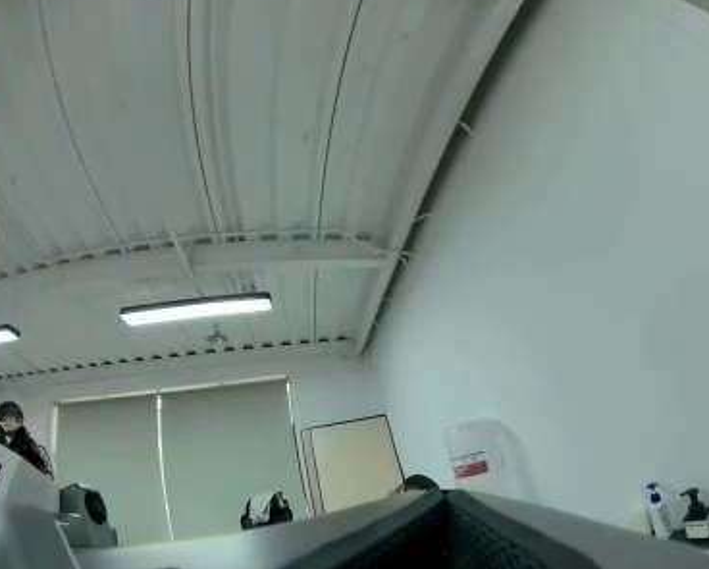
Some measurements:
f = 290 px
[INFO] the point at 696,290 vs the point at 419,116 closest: point at 696,290
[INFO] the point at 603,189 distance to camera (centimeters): 66.7
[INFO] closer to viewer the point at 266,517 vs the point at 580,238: point at 580,238
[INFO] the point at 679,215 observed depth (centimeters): 43.3
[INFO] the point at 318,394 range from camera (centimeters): 347.8
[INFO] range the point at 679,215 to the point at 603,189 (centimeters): 26.0
